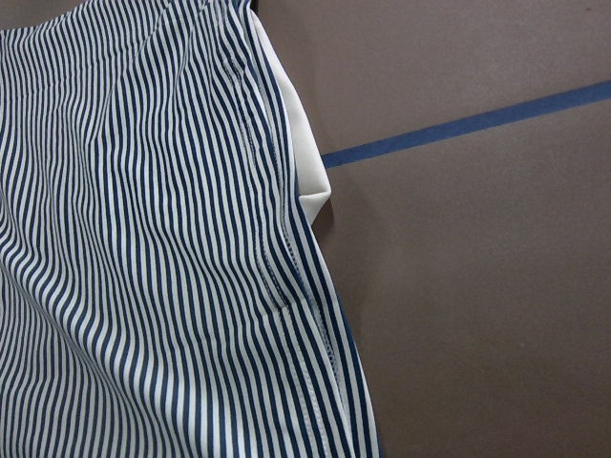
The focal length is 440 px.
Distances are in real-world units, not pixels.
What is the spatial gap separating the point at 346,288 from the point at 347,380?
0.048m

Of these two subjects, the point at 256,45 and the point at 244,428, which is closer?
the point at 244,428

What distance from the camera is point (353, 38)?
0.970 feet

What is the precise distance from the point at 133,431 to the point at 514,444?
0.658ft

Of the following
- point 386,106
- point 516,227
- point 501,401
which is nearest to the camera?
point 501,401

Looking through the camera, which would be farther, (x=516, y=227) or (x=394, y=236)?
(x=394, y=236)

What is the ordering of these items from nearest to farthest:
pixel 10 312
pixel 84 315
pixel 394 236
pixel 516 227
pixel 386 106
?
1. pixel 516 227
2. pixel 394 236
3. pixel 386 106
4. pixel 84 315
5. pixel 10 312

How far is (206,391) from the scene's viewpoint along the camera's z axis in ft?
0.804

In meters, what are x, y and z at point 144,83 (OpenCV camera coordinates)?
(-0.128, -0.114, 0.349)

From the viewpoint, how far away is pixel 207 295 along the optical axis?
265 millimetres

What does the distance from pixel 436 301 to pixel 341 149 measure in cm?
10.9

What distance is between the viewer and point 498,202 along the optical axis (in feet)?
0.745

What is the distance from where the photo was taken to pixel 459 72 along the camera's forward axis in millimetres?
259

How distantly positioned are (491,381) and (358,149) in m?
0.145

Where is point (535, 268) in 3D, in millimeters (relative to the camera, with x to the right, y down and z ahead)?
(109, 20, 211)

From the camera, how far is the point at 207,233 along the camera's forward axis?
0.270m

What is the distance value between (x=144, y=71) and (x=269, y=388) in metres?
0.263

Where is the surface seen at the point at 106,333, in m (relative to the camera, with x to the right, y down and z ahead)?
(-0.126, 0.067, 0.278)

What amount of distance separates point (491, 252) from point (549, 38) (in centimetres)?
12.8

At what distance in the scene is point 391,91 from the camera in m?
0.272

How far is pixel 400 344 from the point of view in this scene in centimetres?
22.3

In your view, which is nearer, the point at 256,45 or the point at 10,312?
the point at 256,45

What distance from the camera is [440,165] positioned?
9.65 inches
